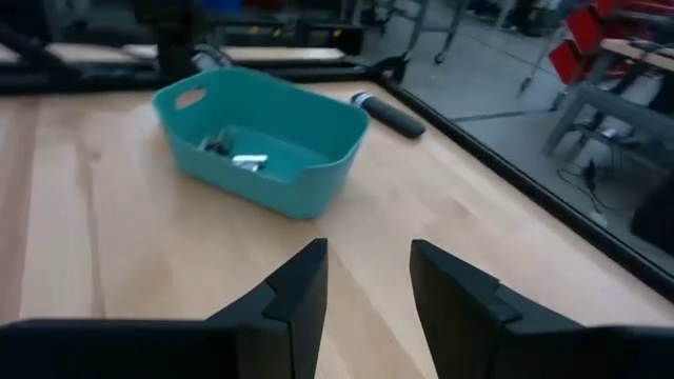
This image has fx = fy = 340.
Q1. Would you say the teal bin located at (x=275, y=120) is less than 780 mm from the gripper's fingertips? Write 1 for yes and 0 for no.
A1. 1

